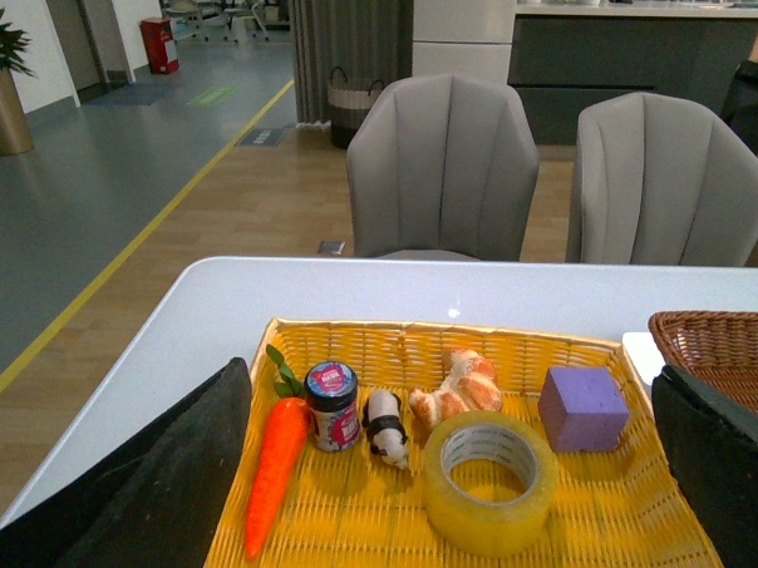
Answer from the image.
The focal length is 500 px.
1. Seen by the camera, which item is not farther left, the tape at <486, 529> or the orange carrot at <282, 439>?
The tape
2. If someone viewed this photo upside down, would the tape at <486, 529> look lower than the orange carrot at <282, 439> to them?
No
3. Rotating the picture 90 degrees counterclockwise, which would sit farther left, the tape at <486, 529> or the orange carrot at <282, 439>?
The orange carrot
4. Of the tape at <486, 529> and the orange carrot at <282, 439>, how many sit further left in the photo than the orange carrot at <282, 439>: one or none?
None
